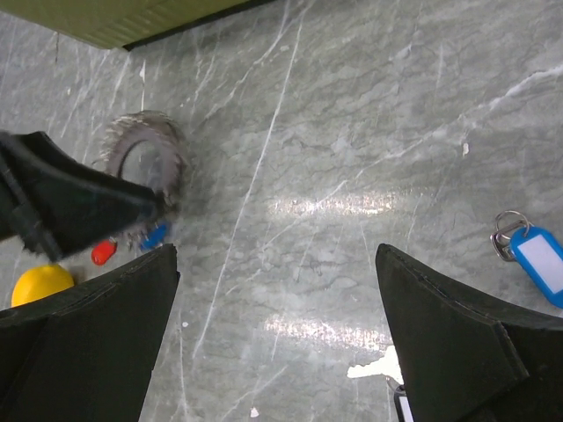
To avoid the red key, does the gripper go right or left?
Answer:
right
Would the fingertips go beyond being level with the yellow lemon if the gripper moved 30 cm the way it points? Return a boolean.
Answer:
true
in the photo, which way should the gripper shift sideways to get out of the way of the yellow lemon?
Answer:
right
